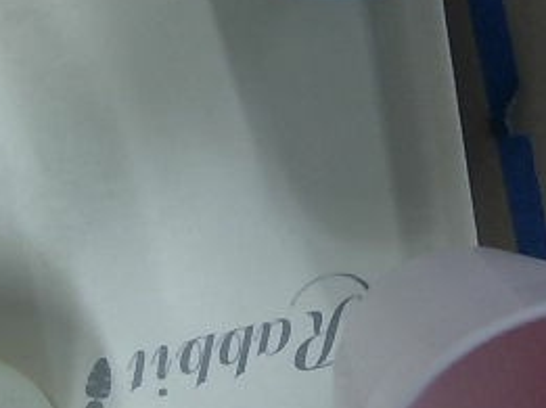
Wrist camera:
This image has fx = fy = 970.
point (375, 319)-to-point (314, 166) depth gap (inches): 2.7
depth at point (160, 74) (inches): 10.2
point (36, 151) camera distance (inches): 10.2
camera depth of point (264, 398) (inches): 11.3
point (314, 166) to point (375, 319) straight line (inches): 3.0
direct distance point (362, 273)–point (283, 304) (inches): 1.0
